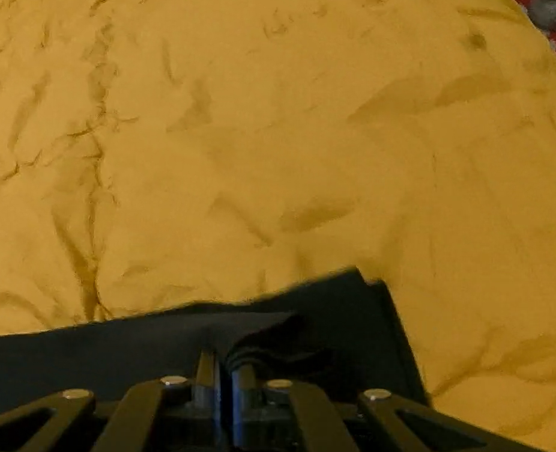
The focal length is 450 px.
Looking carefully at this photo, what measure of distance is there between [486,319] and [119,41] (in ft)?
1.727

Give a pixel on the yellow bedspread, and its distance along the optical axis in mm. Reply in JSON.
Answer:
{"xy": [232, 91], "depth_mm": 371}

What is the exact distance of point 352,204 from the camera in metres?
0.270

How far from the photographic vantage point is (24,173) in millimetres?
431

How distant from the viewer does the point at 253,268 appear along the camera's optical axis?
0.880 ft

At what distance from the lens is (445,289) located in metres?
0.225

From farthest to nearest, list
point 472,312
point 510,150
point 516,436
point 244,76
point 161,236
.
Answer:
1. point 244,76
2. point 161,236
3. point 510,150
4. point 472,312
5. point 516,436

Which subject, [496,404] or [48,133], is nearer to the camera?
[496,404]

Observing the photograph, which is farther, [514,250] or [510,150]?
[510,150]

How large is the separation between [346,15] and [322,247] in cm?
24.5

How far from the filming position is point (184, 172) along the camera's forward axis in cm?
33.4

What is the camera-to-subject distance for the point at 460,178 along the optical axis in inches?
10.14

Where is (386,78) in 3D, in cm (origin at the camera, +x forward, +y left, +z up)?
(31.9, -8.3, 11.1)

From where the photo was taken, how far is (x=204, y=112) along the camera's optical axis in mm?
368

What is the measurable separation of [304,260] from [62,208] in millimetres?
236

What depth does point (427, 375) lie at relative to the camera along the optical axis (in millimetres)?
205

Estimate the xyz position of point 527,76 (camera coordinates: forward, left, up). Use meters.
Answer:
(0.309, -0.205, 0.122)

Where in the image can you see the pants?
(39, 379)

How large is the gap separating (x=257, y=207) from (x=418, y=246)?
10.6 centimetres
